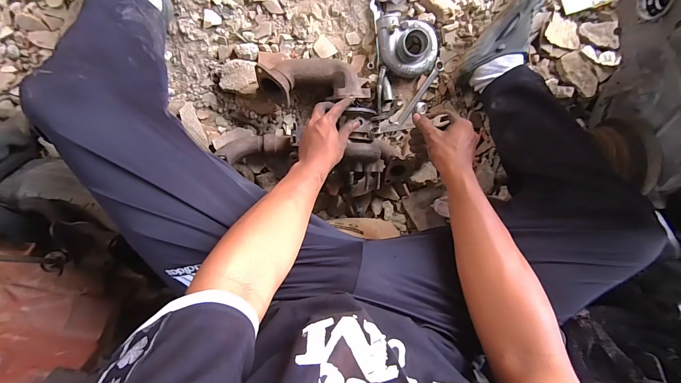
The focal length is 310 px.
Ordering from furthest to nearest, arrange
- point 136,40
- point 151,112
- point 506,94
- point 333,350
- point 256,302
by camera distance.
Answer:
1. point 506,94
2. point 136,40
3. point 151,112
4. point 256,302
5. point 333,350

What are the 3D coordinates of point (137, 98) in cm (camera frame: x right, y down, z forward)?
(-27.5, -12.6, 42.3)

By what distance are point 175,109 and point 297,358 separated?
26.74 inches

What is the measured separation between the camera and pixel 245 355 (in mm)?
254

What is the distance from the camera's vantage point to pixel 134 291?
582mm

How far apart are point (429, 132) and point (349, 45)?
0.382 meters

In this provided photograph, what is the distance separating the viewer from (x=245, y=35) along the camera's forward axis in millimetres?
722

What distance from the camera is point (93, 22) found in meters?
0.487

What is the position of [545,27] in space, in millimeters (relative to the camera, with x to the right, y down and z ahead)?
(480, -385, 733)

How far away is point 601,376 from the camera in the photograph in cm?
54.3

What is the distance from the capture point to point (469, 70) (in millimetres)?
691

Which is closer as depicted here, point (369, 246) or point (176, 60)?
point (369, 246)

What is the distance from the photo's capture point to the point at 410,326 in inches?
13.39

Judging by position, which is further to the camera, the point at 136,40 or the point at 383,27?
the point at 383,27

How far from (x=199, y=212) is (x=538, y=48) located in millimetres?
828

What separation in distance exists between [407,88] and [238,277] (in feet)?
2.064

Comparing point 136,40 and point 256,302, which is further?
point 136,40

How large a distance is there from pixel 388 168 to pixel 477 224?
0.301 metres

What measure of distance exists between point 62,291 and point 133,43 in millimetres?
433

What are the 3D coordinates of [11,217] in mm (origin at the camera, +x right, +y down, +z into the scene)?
(-584, 47, 555)

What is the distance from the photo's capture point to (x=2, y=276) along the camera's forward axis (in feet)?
1.720

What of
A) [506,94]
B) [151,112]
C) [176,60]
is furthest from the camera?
[176,60]

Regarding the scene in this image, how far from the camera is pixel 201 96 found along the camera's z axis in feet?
2.417
